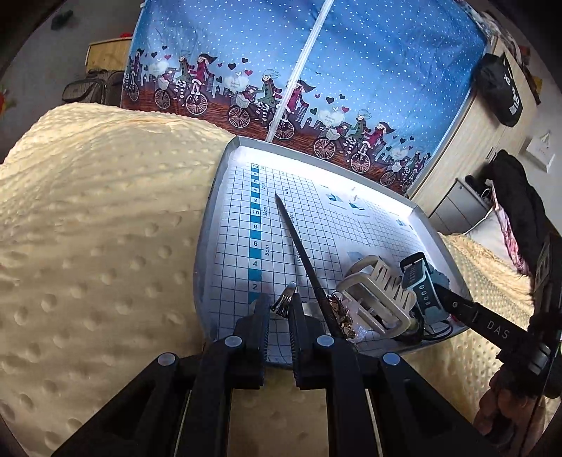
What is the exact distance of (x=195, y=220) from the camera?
163mm

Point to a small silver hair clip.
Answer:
(285, 297)

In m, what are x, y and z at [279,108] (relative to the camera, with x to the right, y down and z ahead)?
(0.007, -0.511, 0.692)

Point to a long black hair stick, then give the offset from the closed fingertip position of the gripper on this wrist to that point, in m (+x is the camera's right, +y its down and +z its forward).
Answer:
[300,246], offset (0.020, -0.033, 0.051)

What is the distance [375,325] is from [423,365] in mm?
99

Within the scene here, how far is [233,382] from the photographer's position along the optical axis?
0.06m

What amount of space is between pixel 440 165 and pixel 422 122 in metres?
0.35

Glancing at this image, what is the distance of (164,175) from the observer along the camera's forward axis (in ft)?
0.57

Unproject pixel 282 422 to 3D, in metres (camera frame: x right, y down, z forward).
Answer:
(0.003, 0.098, 0.090)

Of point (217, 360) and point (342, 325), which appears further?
point (342, 325)

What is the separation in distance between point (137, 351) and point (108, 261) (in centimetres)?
5.7

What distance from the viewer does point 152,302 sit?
10.5 centimetres

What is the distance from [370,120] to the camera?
27.42 inches

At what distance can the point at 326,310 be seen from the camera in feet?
0.43

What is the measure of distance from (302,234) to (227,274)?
0.09m

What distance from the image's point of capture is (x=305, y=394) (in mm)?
107

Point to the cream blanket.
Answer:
[88, 229]

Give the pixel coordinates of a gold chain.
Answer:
(342, 315)

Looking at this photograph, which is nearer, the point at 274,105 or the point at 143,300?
the point at 143,300

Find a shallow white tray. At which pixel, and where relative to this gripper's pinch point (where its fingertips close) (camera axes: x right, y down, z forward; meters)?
(208, 225), offset (-0.046, -0.048, 0.007)

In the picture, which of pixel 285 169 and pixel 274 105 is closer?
pixel 285 169

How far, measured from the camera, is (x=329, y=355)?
6.9 cm
